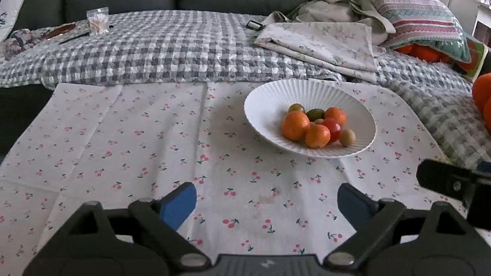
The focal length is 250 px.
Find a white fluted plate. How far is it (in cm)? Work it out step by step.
Pixel: (267, 105)
Edges: (245, 101), (375, 134)
Apparent span = sqrt((375 - 245)^2 + (134 - 101)^2) = 134 px
Actual span: about 21.6 cm
Depth = focal length * actual span / apparent span = 250 * 21.6 / 134 = 40.3 cm
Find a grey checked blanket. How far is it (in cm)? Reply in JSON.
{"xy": [164, 45], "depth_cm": 52.8}
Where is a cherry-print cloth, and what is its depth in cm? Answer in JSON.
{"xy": [115, 145], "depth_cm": 34.7}
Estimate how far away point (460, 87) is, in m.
0.64
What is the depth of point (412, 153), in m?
0.38
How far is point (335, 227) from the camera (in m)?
0.27
